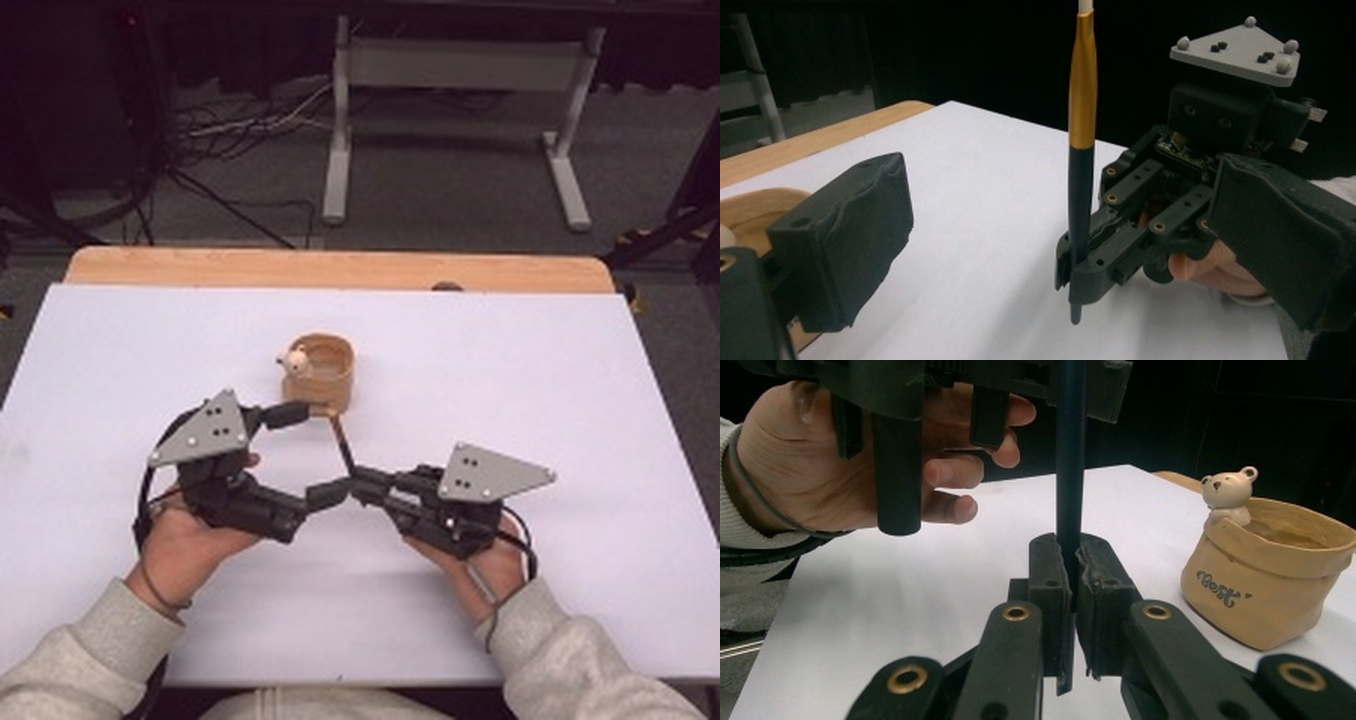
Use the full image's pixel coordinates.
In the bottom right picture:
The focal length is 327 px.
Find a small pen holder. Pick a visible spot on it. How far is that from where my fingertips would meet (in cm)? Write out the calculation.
Where the fingertips would meet: at (1063, 558), depth ≈ 11.2 cm
Small pen holder: at (1264, 578), depth ≈ 19.0 cm
Forward = object depth - fingertip depth = 19.0 - 11.2 = 7.8 cm
Right of the fingertips ≈ 12.4 cm
Down from the fingertips ≈ 1.6 cm
Total distance = sqrt(forward^2 + right^2 + down^2) = sqrt(7.8^2 + 12.4^2 + 1.6^2) = 14.7 cm
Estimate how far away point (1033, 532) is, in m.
0.363
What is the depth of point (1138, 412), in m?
1.220
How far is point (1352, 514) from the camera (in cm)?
123.8
